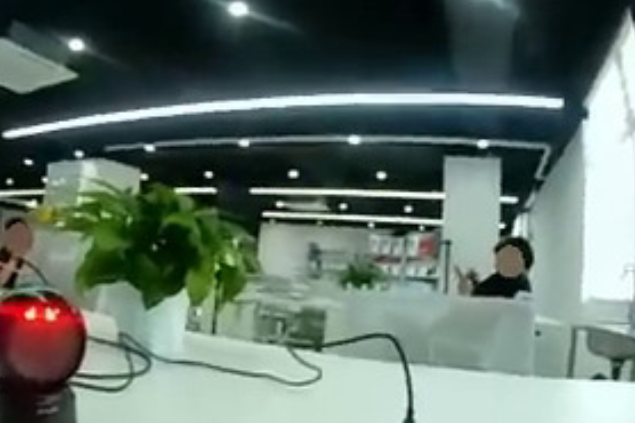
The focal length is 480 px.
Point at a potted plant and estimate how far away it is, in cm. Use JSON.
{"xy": [170, 254], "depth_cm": 80.5}
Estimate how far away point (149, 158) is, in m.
5.425
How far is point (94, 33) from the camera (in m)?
3.406
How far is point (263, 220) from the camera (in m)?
5.276
